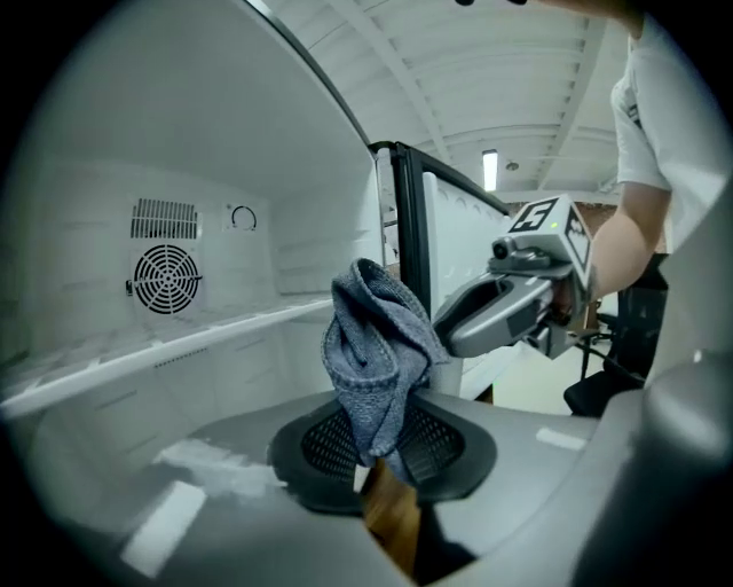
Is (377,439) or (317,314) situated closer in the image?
(377,439)

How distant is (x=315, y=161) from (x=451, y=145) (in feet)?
9.39

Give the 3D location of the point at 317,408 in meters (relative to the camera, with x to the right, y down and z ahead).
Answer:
(-0.028, 0.055, 0.075)

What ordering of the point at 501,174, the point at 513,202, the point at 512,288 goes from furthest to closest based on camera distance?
the point at 513,202, the point at 501,174, the point at 512,288

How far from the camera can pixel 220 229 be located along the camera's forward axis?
195 mm

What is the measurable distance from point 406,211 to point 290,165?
0.578 feet

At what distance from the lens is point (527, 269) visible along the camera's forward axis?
0.13m

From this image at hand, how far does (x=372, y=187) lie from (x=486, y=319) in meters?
0.22

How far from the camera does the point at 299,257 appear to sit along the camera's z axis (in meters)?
0.27

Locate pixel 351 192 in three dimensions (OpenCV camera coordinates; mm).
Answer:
(-32, -151, 223)

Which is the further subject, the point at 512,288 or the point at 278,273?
the point at 278,273

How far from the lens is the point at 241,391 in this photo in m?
0.22

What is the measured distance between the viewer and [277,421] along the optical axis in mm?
62

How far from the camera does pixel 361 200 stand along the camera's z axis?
221 millimetres

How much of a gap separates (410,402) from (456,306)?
0.11 m

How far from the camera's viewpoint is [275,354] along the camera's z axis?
29.0cm

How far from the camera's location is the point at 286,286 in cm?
28.2
